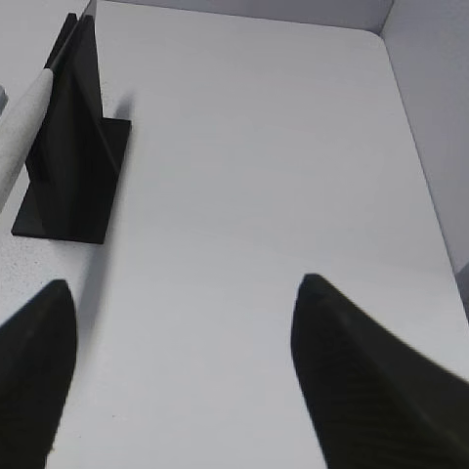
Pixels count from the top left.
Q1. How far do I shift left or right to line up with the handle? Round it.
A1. Left by 4 in

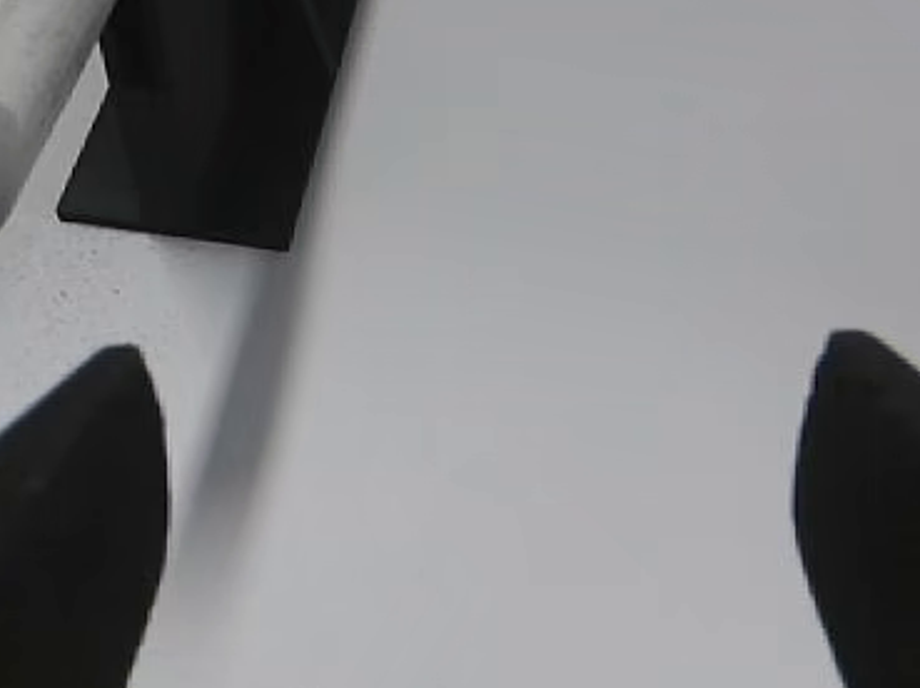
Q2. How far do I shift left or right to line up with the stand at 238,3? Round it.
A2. Left by 3 in

